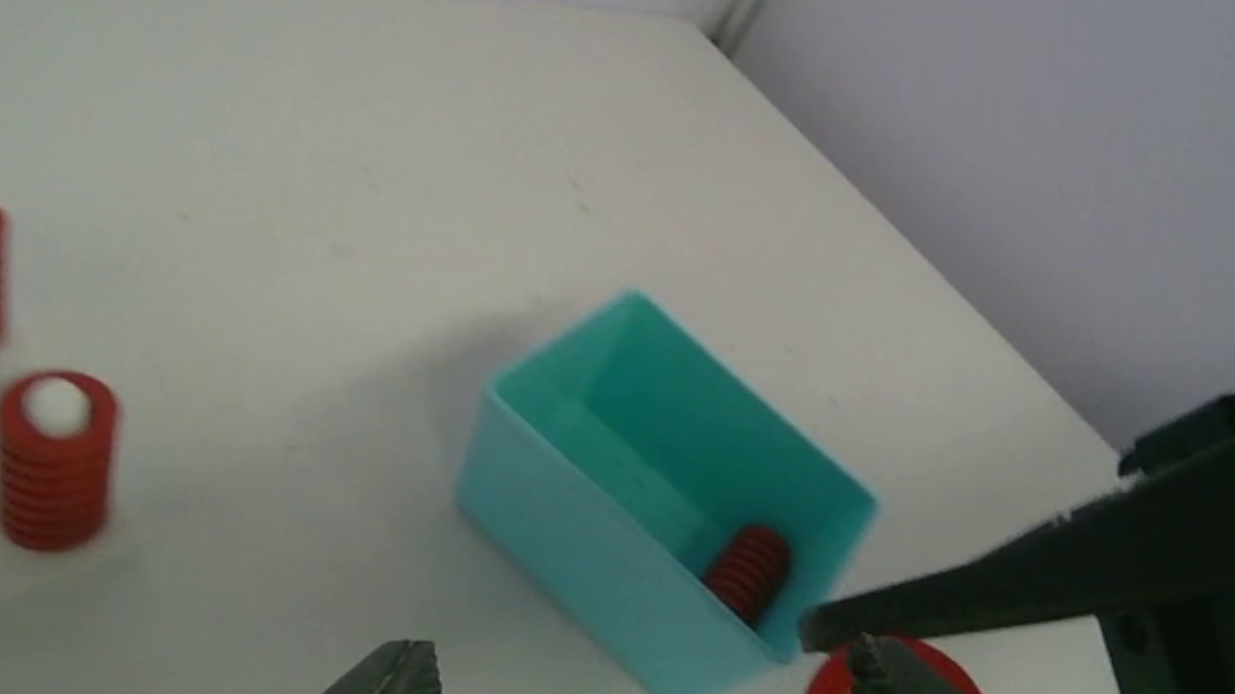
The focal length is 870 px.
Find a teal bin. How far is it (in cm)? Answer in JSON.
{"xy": [621, 456], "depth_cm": 40.9}
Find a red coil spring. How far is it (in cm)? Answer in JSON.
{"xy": [51, 476], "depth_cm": 23.6}
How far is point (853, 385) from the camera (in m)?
0.538
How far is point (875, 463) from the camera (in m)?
0.498
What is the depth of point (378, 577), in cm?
31.6
